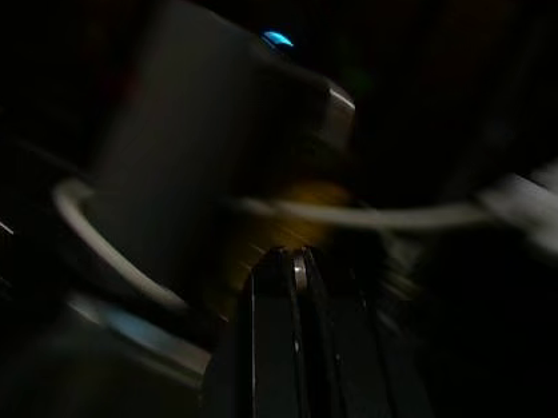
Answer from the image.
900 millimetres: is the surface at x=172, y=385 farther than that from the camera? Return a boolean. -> false
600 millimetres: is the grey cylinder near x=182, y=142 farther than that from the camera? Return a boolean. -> false
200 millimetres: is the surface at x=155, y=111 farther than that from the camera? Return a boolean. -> true
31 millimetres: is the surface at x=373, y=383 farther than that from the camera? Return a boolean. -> true
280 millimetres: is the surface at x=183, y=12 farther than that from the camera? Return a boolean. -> true
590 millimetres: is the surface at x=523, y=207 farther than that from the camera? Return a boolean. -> false
